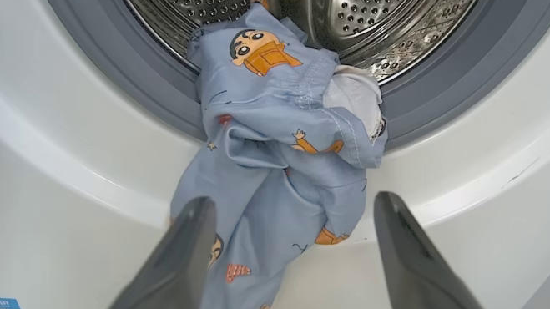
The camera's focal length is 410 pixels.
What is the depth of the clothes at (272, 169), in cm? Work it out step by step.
True span ≈ 11.6 cm
Edges: (191, 160), (366, 180)
Apparent span = √((366 - 191)² + (180 - 160)²) = 176 px
Depth = focal length × true span / apparent span = 410 × 11.6 / 176 = 27.0 cm
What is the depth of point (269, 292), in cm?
32.7
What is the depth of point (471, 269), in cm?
39.0
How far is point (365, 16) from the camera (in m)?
0.630
